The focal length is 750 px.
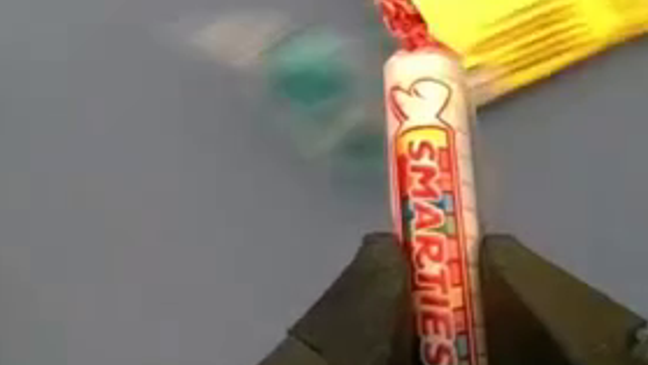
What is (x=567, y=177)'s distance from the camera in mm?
183

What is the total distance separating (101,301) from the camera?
0.602 ft

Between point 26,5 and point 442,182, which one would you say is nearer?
point 442,182

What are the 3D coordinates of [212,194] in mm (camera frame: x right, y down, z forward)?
(-28, 3, 191)

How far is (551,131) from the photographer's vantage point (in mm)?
188

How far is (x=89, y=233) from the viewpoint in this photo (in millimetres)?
190

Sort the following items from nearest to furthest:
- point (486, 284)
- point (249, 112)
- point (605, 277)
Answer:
point (486, 284), point (605, 277), point (249, 112)

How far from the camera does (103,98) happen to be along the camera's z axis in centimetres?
20.4

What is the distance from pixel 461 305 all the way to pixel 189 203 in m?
0.11

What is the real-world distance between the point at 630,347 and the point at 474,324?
0.03 m

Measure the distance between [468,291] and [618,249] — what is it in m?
0.09

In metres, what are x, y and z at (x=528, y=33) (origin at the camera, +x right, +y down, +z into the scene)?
(0.053, -0.038, 0.190)

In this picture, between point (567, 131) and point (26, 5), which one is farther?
point (26, 5)

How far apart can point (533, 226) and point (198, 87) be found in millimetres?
94

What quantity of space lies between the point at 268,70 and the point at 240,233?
0.132 ft

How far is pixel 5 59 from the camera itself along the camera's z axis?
0.21 metres

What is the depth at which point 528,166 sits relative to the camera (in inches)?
7.28

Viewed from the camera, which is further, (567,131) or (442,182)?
(567,131)

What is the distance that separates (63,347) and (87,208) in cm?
3.4

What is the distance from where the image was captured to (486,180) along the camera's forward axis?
7.28 inches

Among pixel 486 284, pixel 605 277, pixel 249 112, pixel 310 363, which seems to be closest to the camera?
pixel 310 363

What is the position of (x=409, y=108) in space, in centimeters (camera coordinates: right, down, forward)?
(1.3, -1.1, 11.0)

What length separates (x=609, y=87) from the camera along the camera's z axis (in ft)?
0.62
